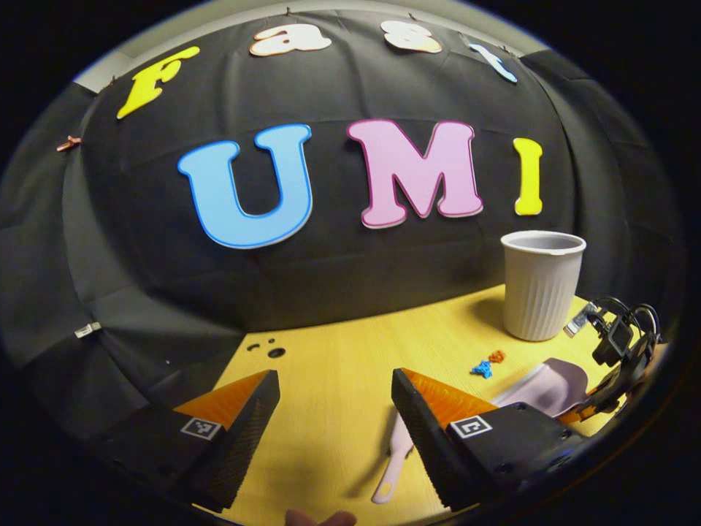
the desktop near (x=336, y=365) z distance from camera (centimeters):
50
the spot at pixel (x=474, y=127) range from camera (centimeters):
49
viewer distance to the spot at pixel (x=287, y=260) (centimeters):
57
